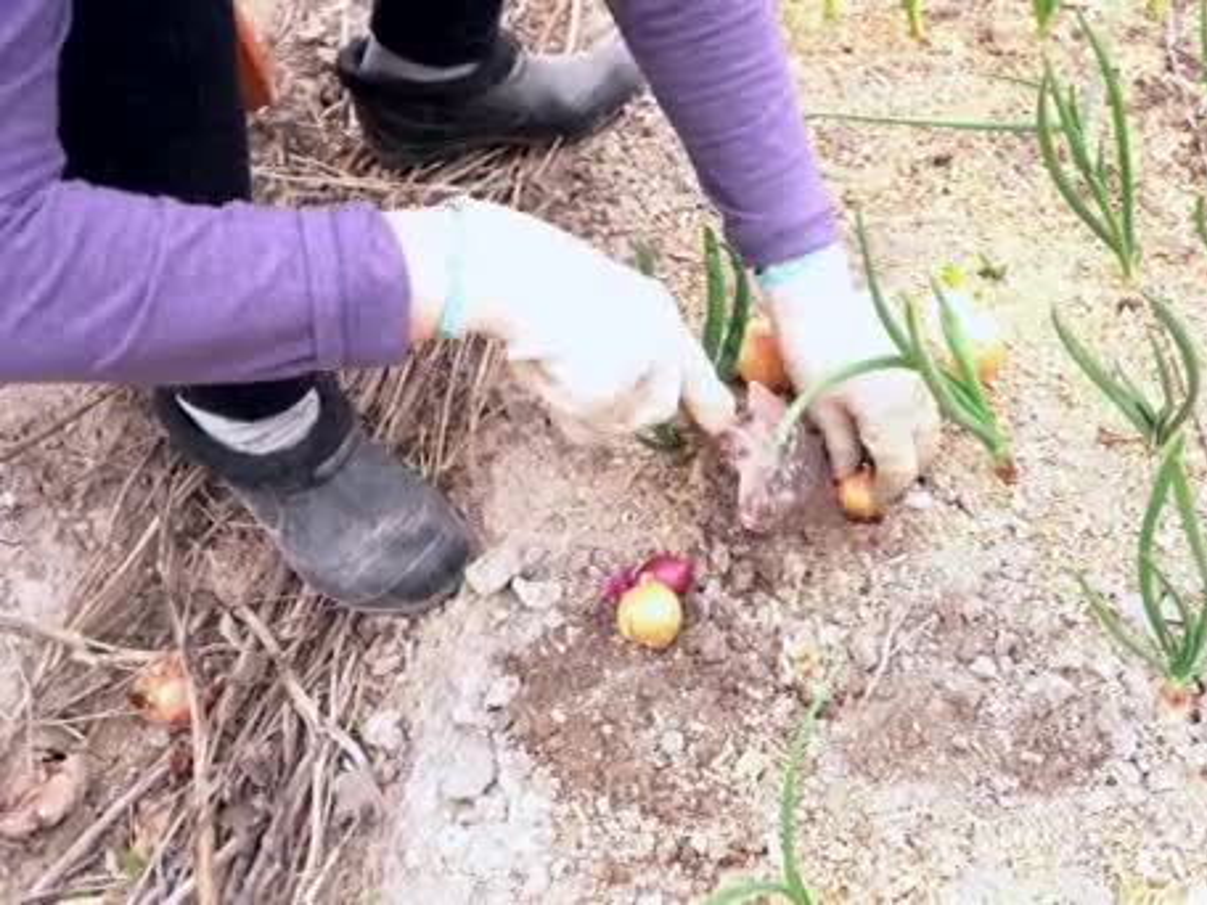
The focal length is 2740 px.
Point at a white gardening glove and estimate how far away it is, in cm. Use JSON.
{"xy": [562, 318], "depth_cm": 145.1}
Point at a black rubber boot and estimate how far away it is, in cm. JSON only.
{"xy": [340, 509], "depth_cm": 176.4}
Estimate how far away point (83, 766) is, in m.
1.780
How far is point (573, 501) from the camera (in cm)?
178.2
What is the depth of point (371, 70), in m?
1.941
